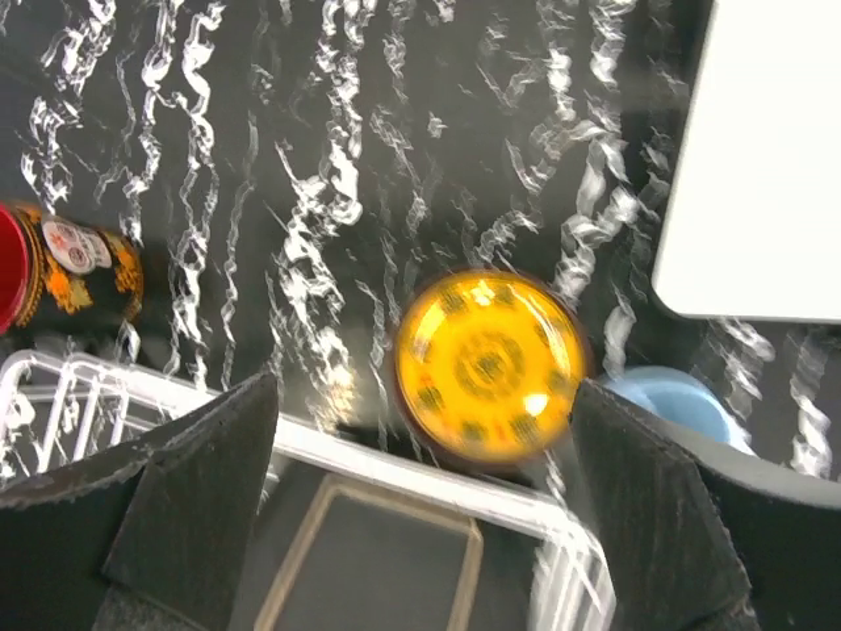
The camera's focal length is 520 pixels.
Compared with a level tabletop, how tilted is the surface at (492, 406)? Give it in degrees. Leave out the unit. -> 2
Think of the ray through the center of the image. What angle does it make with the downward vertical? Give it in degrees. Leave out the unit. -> 10
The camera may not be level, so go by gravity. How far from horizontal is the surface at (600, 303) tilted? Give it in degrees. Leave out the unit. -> 0
